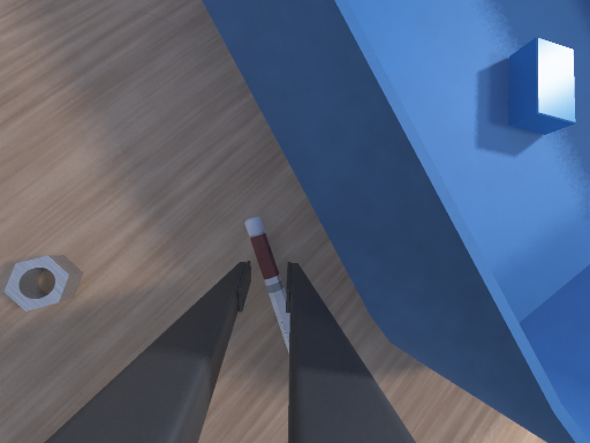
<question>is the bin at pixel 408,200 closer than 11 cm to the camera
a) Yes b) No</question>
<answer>a) Yes</answer>
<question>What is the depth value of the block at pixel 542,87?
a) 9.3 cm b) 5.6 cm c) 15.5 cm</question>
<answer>c) 15.5 cm</answer>
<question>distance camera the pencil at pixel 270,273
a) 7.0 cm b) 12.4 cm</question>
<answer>b) 12.4 cm</answer>
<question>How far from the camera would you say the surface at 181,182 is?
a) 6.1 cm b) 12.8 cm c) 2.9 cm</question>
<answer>b) 12.8 cm</answer>
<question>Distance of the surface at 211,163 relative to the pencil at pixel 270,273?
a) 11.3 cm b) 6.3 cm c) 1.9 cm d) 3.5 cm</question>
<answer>b) 6.3 cm</answer>
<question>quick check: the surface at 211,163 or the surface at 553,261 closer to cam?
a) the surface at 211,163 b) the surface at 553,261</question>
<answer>a) the surface at 211,163</answer>
